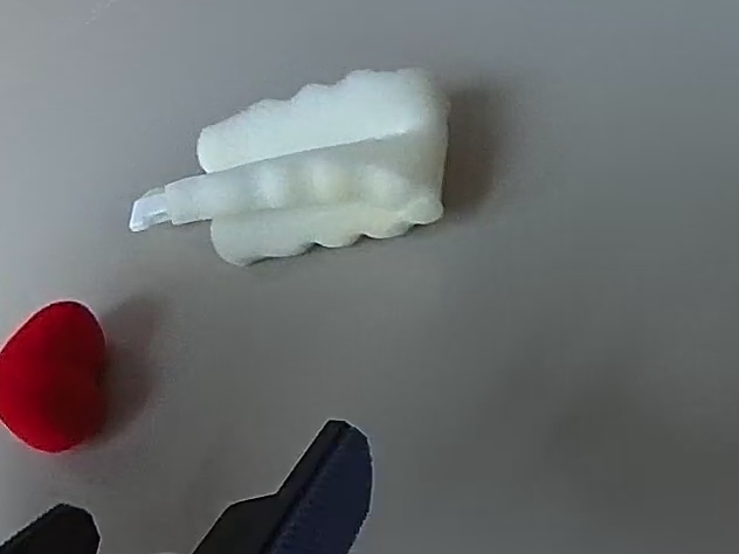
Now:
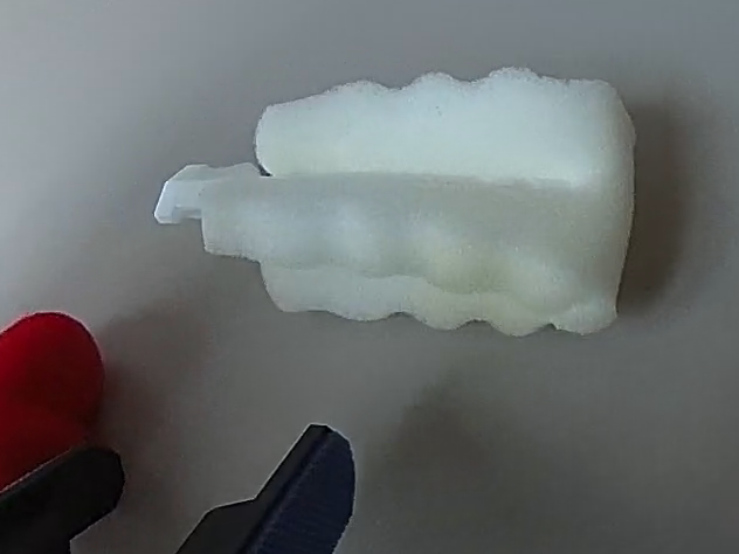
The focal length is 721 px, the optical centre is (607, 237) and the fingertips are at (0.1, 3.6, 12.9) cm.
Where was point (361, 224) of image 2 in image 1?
[273, 174]
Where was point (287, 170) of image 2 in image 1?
[220, 166]
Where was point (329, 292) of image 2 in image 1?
[260, 237]
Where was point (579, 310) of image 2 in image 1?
[415, 203]
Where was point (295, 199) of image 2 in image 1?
[229, 173]
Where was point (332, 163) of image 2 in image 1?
[251, 154]
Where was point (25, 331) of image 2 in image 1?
[43, 318]
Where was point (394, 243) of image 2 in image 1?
[295, 180]
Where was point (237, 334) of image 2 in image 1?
[205, 293]
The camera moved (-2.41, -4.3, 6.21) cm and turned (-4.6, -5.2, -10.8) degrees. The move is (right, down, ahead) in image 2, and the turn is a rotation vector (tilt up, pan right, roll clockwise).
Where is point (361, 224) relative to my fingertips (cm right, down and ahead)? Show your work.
Same point in image 1: (273, 174)
Lens distortion: too large to triangulate
Estimated depth ≈ 11.8 cm
Right of the camera ≈ -4.2 cm
Down from the camera ≈ -0.2 cm
From the fingertips = (right, down, depth) - fingertips = (-4.2, -0.2, 11.8) - (0.1, 3.6, 12.9) = (-4.3, -3.8, -1.1) cm
Between the fingers? no
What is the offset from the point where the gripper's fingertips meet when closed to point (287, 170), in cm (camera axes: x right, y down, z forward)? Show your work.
Same point in image 1: (220, 166)
Lens distortion: too large to triangulate
Estimated depth ≈ 13.3 cm
Right of the camera ≈ -6.4 cm
Down from the camera ≈ -1.3 cm
From the fingertips = (right, down, depth) - fingertips = (-6.4, -1.3, 13.3) - (0.1, 3.6, 12.9) = (-6.5, -4.9, 0.4) cm
Between the fingers? no
